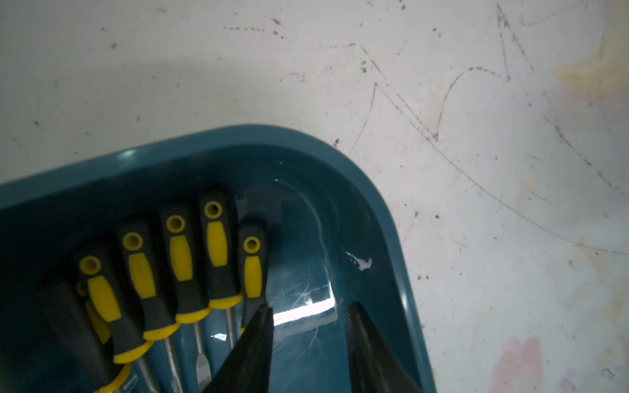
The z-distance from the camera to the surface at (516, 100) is 16 cm.
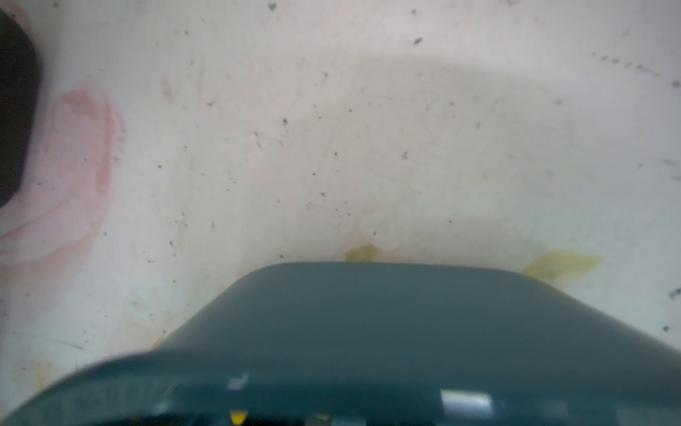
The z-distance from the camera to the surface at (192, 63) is 9 cm.
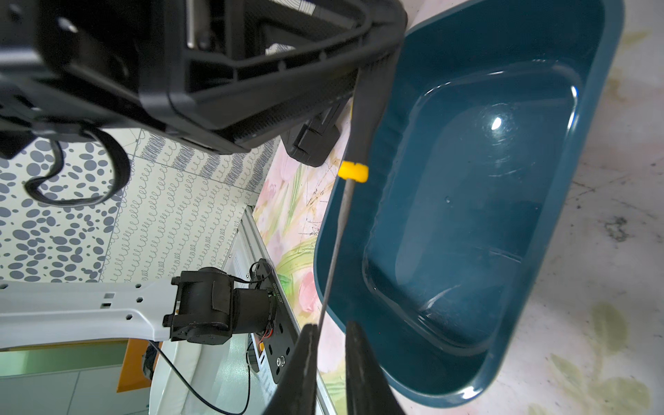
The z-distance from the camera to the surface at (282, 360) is 33 cm.
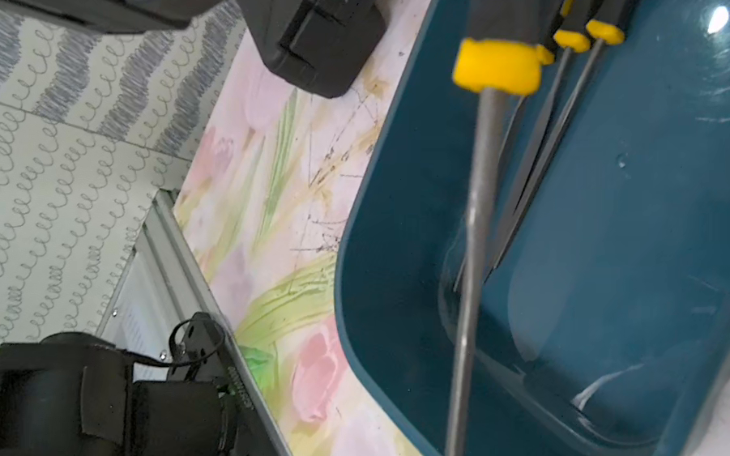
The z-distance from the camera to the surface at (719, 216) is 19 cm.
